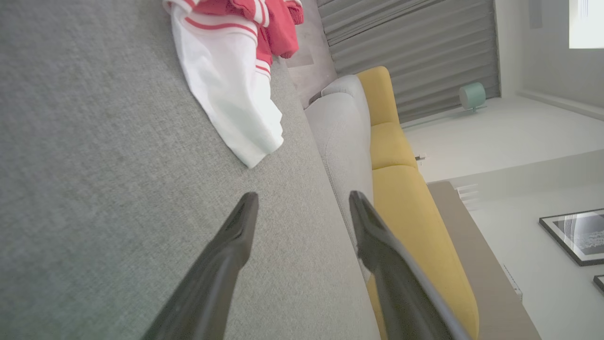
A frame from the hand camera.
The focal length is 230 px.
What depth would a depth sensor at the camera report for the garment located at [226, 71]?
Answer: approx. 16.8 centimeters
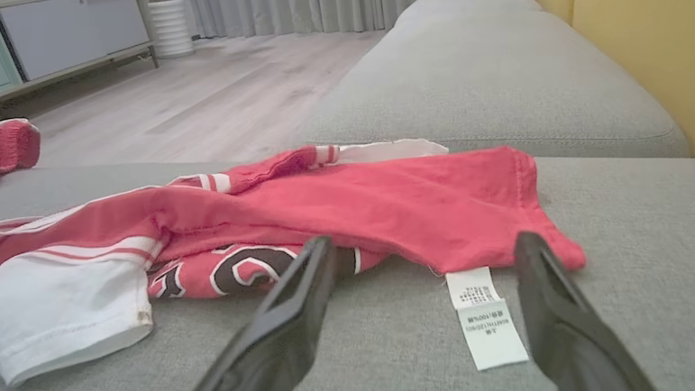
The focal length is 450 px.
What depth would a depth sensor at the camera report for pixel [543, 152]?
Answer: approx. 53.7 centimeters
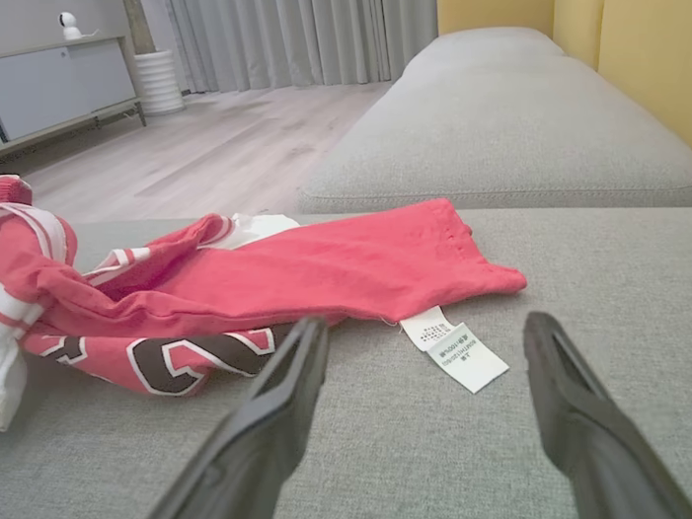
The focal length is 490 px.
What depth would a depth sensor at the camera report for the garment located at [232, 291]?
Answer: approx. 26.6 centimeters
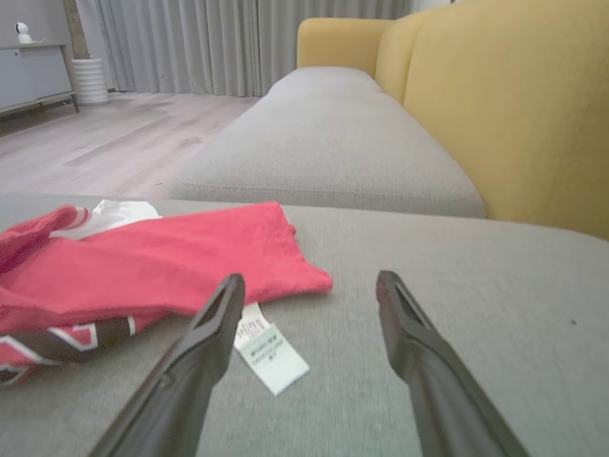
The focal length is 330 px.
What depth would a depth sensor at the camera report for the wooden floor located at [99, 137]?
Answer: approx. 206.1 centimeters
